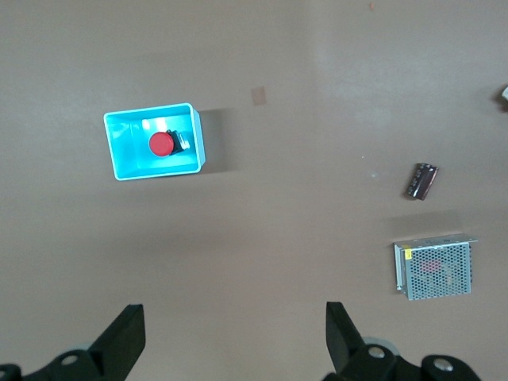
Tell me how much farther the gripper must advance to line up with the red button at pixel (x=161, y=140).
0.322 m
In the wrist view, how should the gripper be shifted to sit in line with the red button at pixel (x=161, y=140)?
0.137 m left, 0.117 m up
